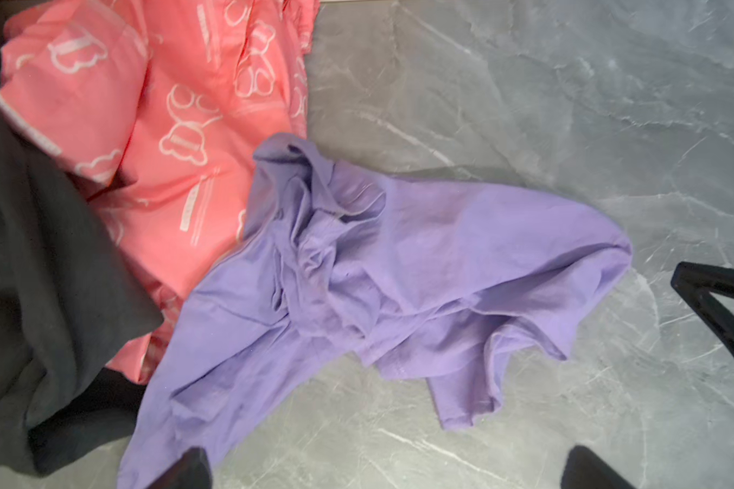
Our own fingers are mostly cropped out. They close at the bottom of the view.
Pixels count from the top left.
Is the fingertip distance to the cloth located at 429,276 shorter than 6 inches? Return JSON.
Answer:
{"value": false}
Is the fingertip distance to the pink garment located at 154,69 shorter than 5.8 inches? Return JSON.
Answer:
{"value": false}
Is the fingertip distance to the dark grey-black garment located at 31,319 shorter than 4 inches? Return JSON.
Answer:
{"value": false}
